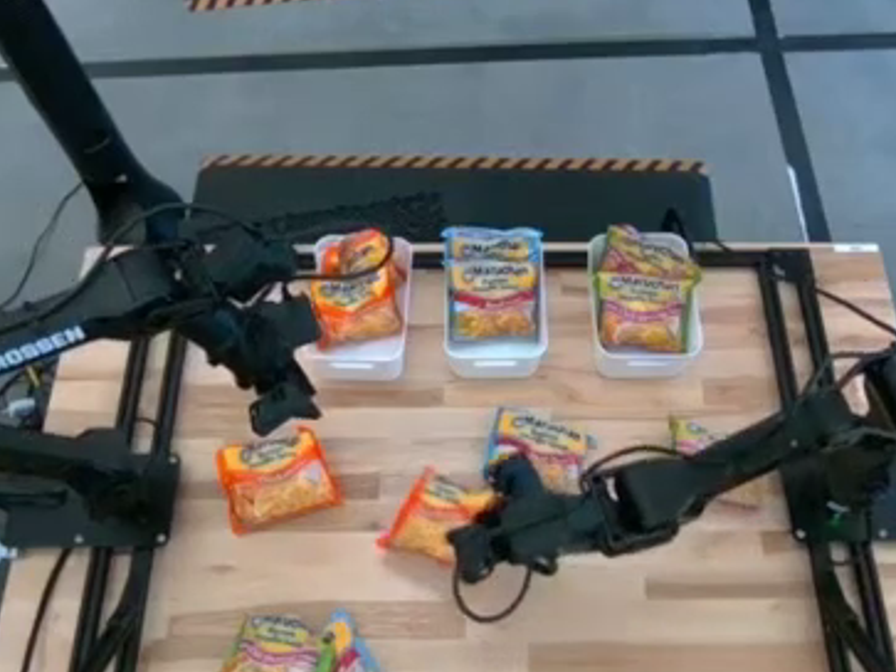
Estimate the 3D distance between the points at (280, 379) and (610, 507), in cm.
35.1
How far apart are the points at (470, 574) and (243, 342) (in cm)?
32.6
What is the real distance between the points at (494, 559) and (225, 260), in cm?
39.5
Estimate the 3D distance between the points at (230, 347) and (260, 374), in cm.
4.7
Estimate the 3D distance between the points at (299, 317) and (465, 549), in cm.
28.9
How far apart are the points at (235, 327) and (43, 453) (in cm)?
24.9
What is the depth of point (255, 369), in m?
0.818
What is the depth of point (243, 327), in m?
0.797
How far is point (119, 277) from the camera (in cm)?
69.9
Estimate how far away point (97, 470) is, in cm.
88.0
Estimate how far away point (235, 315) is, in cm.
79.2
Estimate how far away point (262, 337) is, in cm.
80.1
